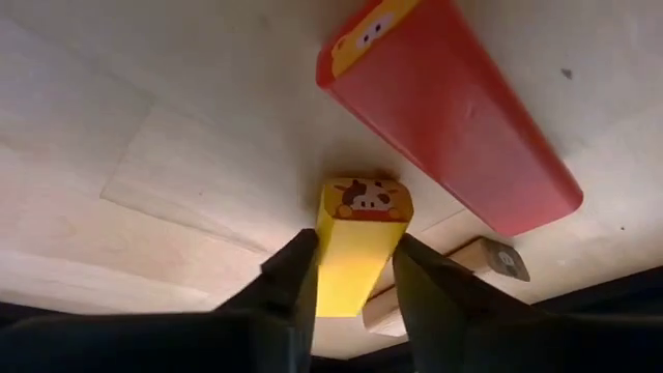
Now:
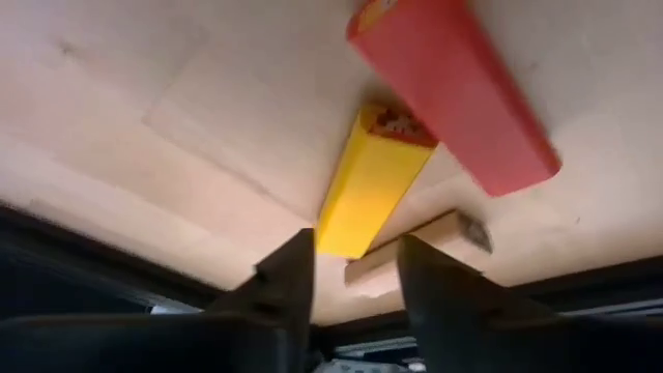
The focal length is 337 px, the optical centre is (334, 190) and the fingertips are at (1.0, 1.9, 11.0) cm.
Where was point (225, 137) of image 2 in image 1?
[198, 199]
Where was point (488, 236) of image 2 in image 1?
[521, 260]
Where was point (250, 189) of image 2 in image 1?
[238, 245]
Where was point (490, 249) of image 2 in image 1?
[527, 276]
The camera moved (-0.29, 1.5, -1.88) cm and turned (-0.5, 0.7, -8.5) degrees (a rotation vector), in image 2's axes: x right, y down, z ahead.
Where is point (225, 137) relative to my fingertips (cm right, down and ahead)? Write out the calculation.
In image 1: (198, 199)
Lens distortion: small
Corrected for the turn = (198, 199) rotated by (0.5, -0.7, 8.5) degrees = (194, 175)
Disparity in y = 175 - 137 = 38 px
Pixels from centre = 175 - 190 = -15 px
Depth = (focal length × move down - pixels from centre × move ahead) / disparity = (337 × 1.5 - (-15) × (-1.88)) / 38 = (505.5 - 28.2) / 38 = 477.3 / 38 = 12.6 cm
Right of the camera = (x - centre x) × depth / focal length = (225 - 334) × 12.6 / 337 = -4.1 cm
Down from the camera = (y - centre y) × depth / focal length = (137 - 190) × 12.6 / 337 = -2.0 cm
Offset = (right, down, depth) - fingertips = (-4.1, -2.0, 12.6) - (1.0, 1.9, 11.0) = (-5.1, -3.9, 1.6) cm
Between the fingers? no
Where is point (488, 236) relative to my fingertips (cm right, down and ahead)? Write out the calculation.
In image 1: (521, 260)
Lens distortion: small
Corrected for the turn = (521, 260) rotated by (0.5, -0.7, 8.5) degrees = (503, 283)
Disparity in y = 283 - 236 = 47 px
Pixels from centre = 283 - 190 = 93 px
Depth = (focal length × move down - pixels from centre × move ahead) / disparity = (337 × 1.5 - 93 × (-1.88)) / 47 = (505.5 - (-174.84)) / 47 = 680.34 / 47 = 14.5 cm
Right of the camera = (x - centre x) × depth / focal length = (488 - 334) × 14.5 / 337 = 6.6 cm
Down from the camera = (y - centre y) × depth / focal length = (236 - 190) × 14.5 / 337 = 2.0 cm
Offset = (right, down, depth) - fingertips = (6.6, 2.0, 14.5) - (1.0, 1.9, 11.0) = (5.6, 0.1, 3.5) cm
Between the fingers? no
